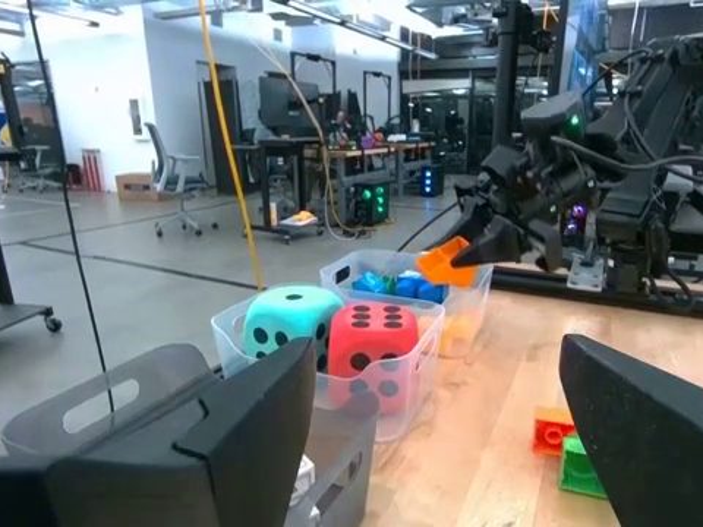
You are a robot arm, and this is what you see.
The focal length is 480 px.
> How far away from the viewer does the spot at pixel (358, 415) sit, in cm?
33.4 centimetres.
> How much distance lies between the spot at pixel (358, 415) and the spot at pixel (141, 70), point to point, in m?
6.204 metres.
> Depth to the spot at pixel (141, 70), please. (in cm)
558.5 centimetres.
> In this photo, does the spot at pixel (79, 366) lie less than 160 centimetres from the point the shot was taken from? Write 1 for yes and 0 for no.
0
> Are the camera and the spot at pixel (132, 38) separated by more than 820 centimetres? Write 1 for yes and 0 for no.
0
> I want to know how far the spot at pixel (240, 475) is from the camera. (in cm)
6.8 centimetres.
